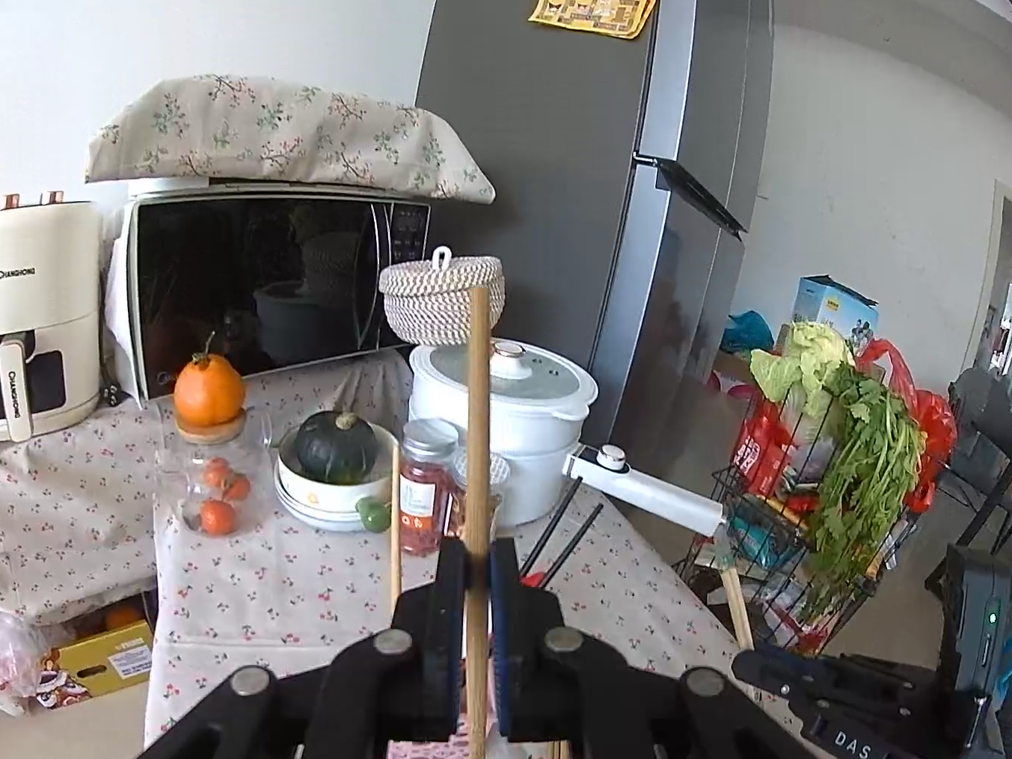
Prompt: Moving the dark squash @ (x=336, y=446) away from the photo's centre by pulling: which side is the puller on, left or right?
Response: left

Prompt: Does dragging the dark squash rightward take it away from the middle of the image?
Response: no

